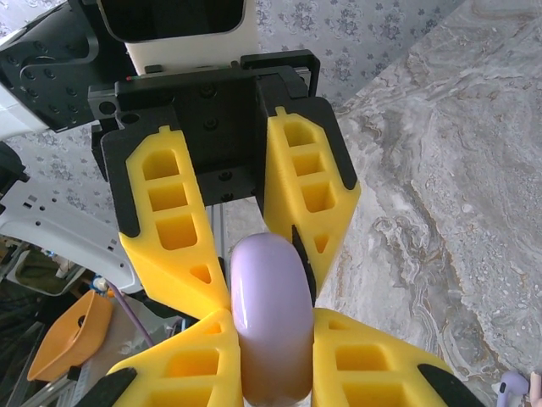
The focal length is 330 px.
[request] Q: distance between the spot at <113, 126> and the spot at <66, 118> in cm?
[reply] About 12.3 centimetres
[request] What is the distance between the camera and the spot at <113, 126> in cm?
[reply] About 12.5 centimetres
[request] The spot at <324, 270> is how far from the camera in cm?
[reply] About 10.1 centimetres
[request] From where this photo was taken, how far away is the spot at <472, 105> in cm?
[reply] About 43.0 centimetres
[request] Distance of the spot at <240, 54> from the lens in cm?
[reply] About 14.1 centimetres
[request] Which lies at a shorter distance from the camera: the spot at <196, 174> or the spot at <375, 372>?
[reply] The spot at <375, 372>
